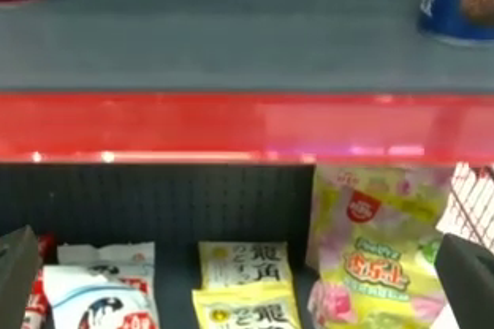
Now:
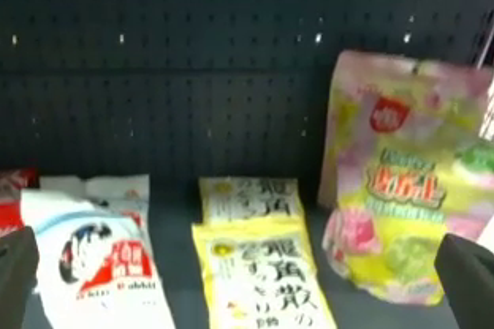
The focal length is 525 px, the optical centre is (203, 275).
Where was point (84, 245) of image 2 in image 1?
[99, 317]
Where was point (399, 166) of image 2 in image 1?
[371, 254]
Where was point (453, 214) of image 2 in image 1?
[417, 296]
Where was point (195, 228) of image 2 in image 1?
[195, 292]
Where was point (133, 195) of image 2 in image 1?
[140, 258]
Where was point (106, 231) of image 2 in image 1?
[119, 304]
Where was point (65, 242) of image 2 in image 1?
[83, 313]
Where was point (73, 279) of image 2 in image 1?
out of view
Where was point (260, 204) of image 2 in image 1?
[253, 270]
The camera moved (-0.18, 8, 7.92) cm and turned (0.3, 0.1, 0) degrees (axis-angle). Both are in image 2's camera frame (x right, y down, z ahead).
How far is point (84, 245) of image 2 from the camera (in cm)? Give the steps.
In image 1: (99, 317)
Lens distortion: small
Without the rotation = (99, 317) rotated by (-0.3, -0.1, 0) degrees = (98, 320)
Parallax in y = 320 - 245 = 75 px
Pixels from centre = 320 - 275 = 45 px
Depth = (focal length · move down - pixels from centre · move ahead) / parallax = (525 · 8 - 45 · 7.92) / 75 = (4200 - 356.4) / 75 = 3843.6 / 75 = 51.2 cm
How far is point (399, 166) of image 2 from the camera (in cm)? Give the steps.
In image 1: (371, 254)
Lens distortion: small
Without the rotation = (371, 254) rotated by (-0.3, -0.1, 0) degrees = (370, 257)
Parallax in y = 257 - 166 = 91 px
Pixels from centre = 257 - 275 = -18 px
Depth = (focal length · move down - pixels from centre · move ahead) / parallax = (525 · 8 - (-18) · 7.92) / 91 = (4200 - (-142.56)) / 91 = 4342.56 / 91 = 47.7 cm
